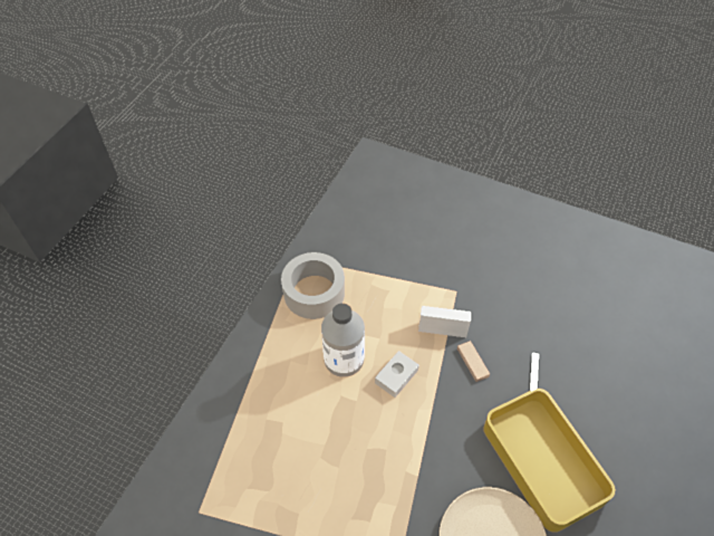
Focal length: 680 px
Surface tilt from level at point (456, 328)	90 degrees
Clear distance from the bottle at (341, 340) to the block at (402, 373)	3.4 centimeters
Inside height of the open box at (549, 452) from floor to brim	3.6 centimeters
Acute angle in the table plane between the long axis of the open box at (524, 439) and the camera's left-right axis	64 degrees
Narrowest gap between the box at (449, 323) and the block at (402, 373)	6.0 centimeters
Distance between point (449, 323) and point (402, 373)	11.7 centimeters
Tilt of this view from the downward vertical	36 degrees
